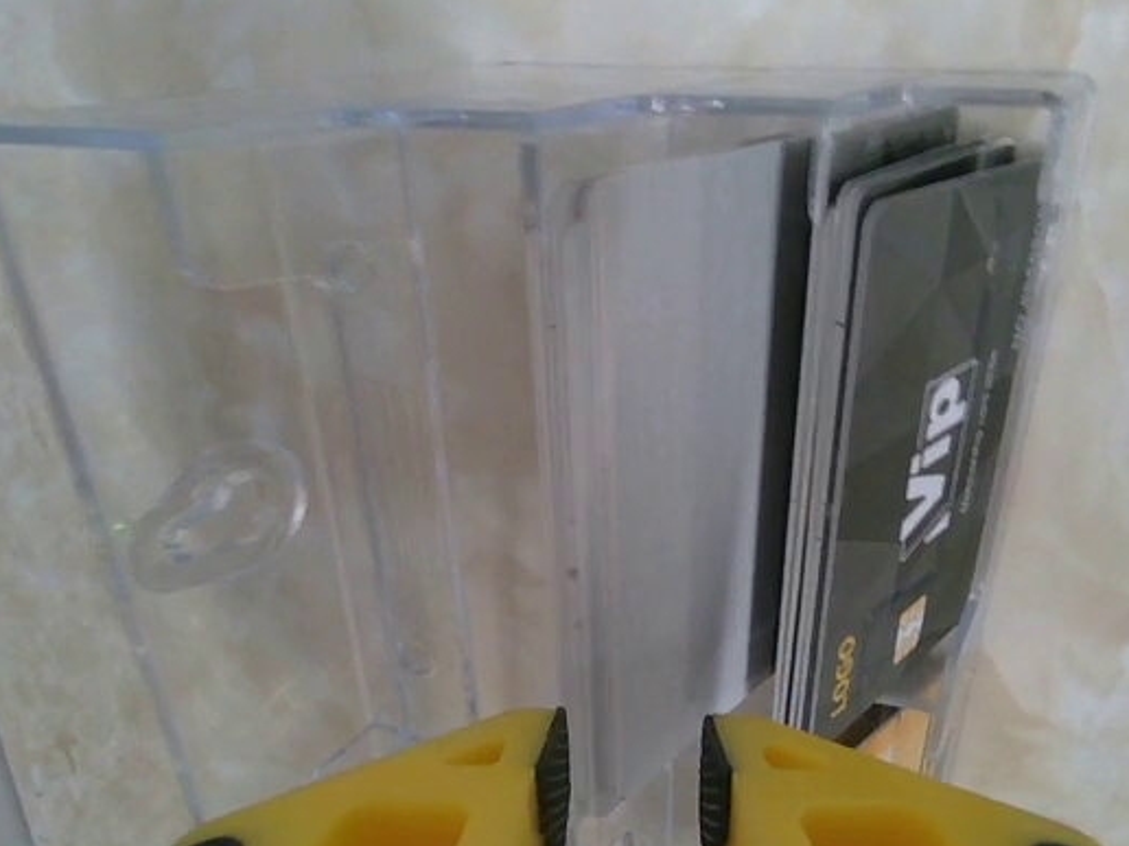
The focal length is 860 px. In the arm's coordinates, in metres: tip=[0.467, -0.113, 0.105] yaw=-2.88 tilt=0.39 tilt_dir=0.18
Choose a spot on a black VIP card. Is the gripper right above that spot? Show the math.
Black VIP card: pixel (941, 291)
Where the gripper would land: (713, 615)
Gap right in the picture ≈ 0.022 m
Gap up in the picture ≈ 0.042 m
Picture right, in the arm's axes = (cos(yaw), sin(yaw)) = (cos(-2.88), sin(-2.88)) = (-0.966, -0.259)
Picture up, in the arm's axes = (-sin(yaw), cos(yaw)) = (0.259, -0.966)
Move = gap right * picture right + gap up * picture up = 0.022 * (-0.966, -0.259) + 0.042 * (0.259, -0.966) = (-0.010, -0.046) m
New position = tip + move = (0.467, -0.113) + (-0.010, -0.046) = (0.457, -0.159) m
Distance to move = sqrt((-0.010)^2 + (-0.046)^2) = 0.047 m
Lined up (within 0.02 m)? 0.047 >= 0.02, so no
